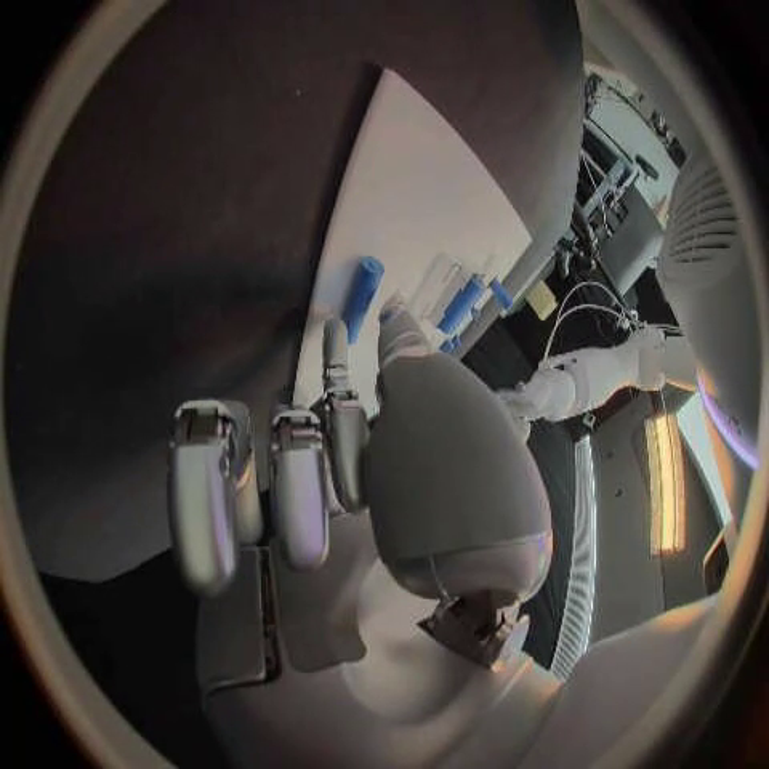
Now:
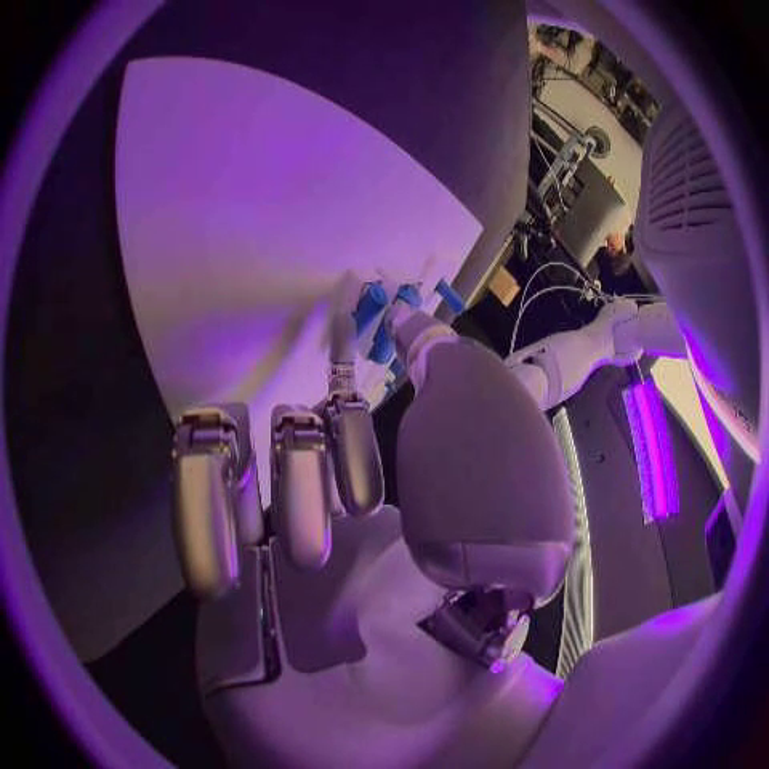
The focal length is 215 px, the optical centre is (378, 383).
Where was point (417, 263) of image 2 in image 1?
[481, 256]
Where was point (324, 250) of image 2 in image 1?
[436, 230]
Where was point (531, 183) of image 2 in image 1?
[576, 202]
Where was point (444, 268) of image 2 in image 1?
[499, 267]
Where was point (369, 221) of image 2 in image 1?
[464, 218]
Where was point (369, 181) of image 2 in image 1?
[470, 190]
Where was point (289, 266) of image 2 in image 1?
[416, 234]
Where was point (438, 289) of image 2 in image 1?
[491, 285]
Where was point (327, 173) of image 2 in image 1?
[452, 180]
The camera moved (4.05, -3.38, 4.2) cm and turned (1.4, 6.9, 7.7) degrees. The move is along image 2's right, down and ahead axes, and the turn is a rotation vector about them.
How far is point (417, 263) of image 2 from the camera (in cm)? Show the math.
Match in image 1: (481, 256)
Lens distortion: too large to triangulate
Depth ≈ 19.0 cm
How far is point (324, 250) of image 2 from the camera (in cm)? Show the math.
Match in image 1: (436, 230)
Lens distortion: too large to triangulate
Depth ≈ 10.1 cm
